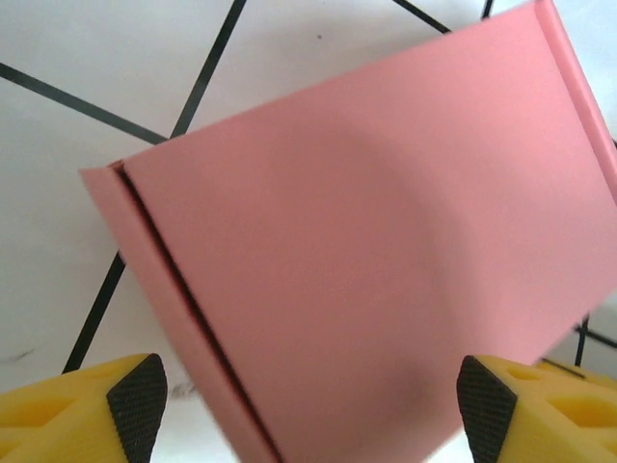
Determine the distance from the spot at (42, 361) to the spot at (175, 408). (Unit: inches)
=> Estimated: 1.6 in.
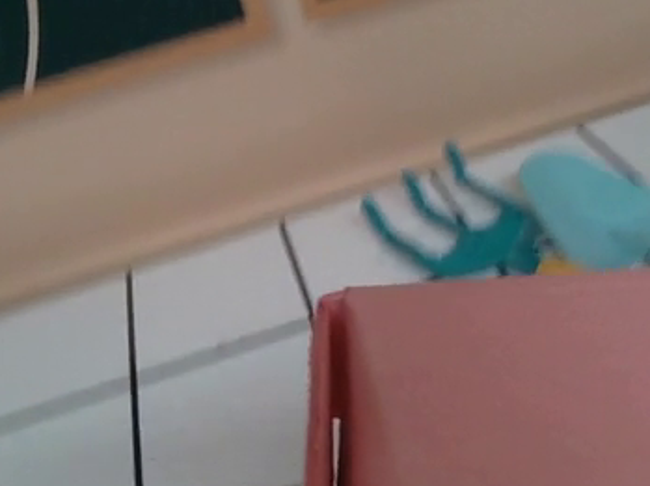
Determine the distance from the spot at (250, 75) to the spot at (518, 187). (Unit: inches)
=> Estimated: 6.8 in.
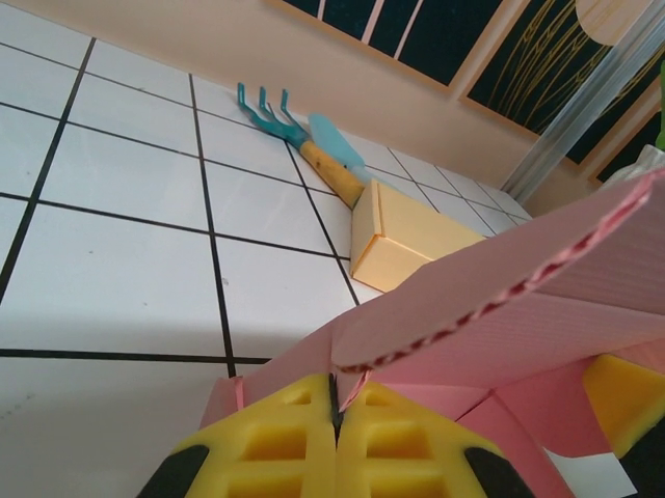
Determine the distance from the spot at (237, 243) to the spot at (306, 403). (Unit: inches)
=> Estimated: 8.3 in.
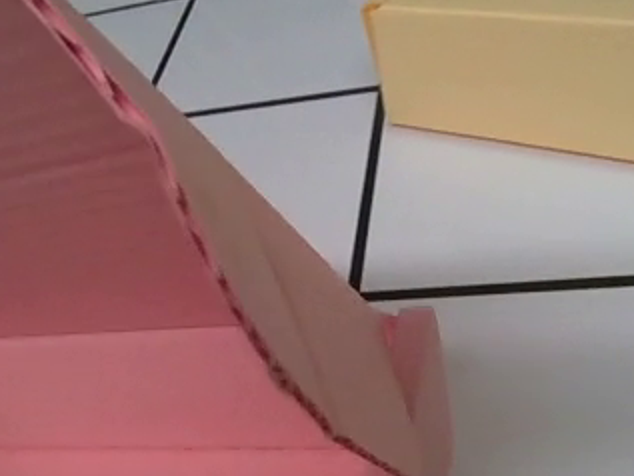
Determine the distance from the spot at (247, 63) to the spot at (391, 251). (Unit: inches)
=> Estimated: 5.2 in.
